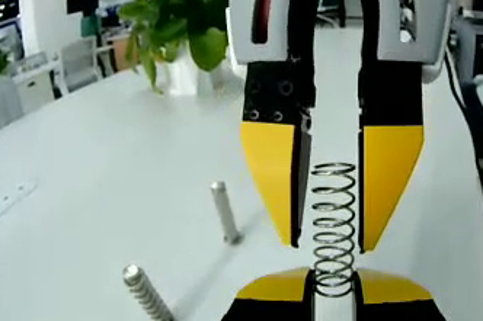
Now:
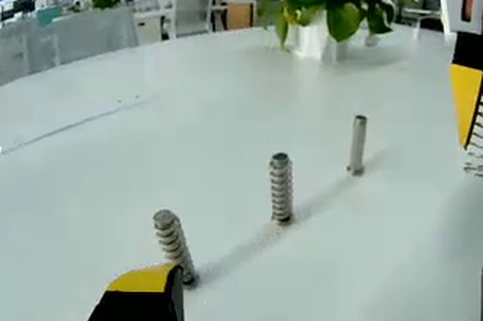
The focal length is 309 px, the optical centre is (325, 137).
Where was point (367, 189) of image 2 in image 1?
[250, 260]
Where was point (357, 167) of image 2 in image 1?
[234, 235]
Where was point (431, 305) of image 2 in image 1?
out of view
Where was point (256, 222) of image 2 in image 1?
out of view
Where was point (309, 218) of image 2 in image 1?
[193, 314]
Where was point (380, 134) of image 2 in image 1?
hidden
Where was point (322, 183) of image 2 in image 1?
[202, 264]
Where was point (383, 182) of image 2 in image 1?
[266, 245]
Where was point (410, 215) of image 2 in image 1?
hidden
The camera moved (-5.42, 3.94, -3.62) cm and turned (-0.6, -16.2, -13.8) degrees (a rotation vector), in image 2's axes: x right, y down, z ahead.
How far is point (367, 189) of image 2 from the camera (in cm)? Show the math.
Match in image 1: (250, 260)
Lens distortion: too large to triangulate
Estimated depth ≈ 27.6 cm
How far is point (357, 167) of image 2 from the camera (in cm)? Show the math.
Match in image 1: (234, 235)
Lens distortion: too large to triangulate
Estimated depth ≈ 29.7 cm
